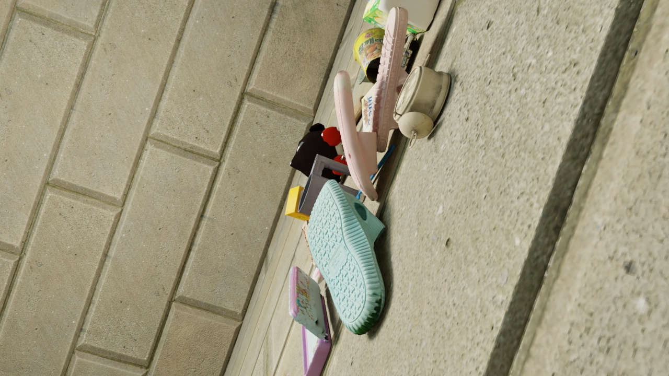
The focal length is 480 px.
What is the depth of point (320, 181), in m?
0.920
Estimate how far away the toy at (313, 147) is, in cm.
123.5
